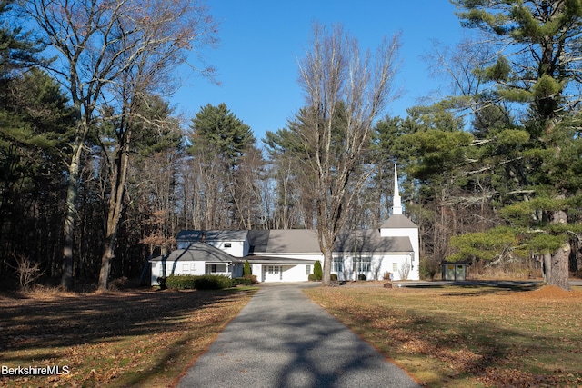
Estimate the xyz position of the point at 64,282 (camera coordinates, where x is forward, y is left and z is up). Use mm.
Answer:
(24891, 11647, -4528)

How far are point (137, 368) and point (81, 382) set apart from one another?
3.04 ft

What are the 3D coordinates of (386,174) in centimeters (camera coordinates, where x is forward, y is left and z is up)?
(5694, -1127, 224)

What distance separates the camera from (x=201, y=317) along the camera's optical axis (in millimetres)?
14242

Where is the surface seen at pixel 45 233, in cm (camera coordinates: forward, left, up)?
(3638, 1845, -293)

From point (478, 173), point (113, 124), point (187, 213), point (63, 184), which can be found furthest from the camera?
point (187, 213)

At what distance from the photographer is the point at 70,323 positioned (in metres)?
12.8

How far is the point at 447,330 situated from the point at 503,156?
11782 millimetres

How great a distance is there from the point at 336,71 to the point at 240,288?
1640cm

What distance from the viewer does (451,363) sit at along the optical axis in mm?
7070

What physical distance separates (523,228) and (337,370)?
14.2m

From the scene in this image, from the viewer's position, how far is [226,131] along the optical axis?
58219 mm

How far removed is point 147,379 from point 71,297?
1914 centimetres

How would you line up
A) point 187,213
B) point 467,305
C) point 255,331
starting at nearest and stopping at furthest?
point 255,331, point 467,305, point 187,213

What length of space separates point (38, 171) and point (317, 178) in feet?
58.0

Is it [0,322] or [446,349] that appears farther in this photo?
[0,322]

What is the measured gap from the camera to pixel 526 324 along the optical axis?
37.7 feet

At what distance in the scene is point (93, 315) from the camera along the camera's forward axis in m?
15.0

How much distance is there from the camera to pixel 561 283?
64.3ft

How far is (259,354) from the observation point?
305 inches

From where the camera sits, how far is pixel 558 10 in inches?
739

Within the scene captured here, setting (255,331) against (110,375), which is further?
(255,331)

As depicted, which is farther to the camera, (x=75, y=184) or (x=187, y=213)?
(x=187, y=213)
